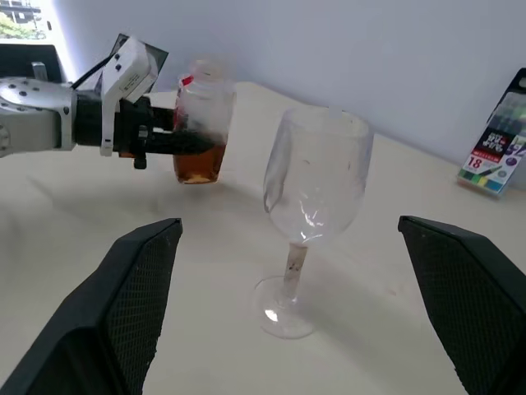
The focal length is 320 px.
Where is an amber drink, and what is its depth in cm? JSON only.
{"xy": [198, 164], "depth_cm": 38.3}
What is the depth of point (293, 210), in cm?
20.1
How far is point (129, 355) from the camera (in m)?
0.06
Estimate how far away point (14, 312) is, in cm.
25.0
